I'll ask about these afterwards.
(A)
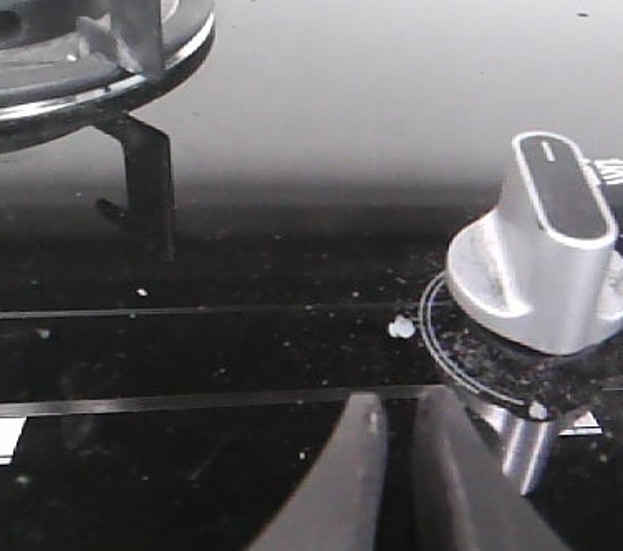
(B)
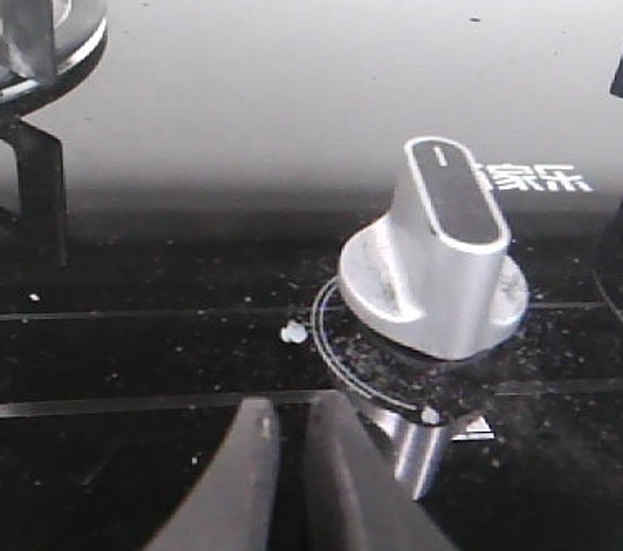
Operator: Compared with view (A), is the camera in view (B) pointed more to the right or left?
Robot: right
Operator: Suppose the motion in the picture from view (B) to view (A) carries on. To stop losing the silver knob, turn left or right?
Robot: right
